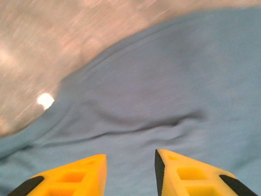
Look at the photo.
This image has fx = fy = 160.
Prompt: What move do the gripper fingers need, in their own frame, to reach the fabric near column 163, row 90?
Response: Right: 0.037 metres / up: 0.001 metres / forward: 0.100 metres

